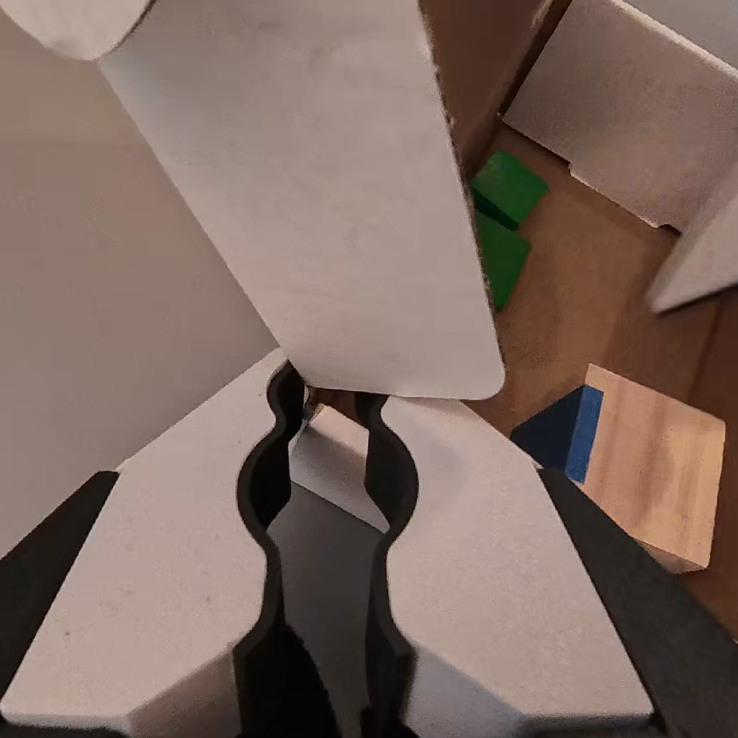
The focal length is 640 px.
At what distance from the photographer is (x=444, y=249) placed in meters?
0.073

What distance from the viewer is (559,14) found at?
208 mm

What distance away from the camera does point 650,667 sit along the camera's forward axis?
0.220 ft

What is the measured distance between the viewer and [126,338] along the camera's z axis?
6.84 inches

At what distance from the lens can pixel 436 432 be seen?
103mm

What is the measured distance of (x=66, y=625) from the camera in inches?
2.66
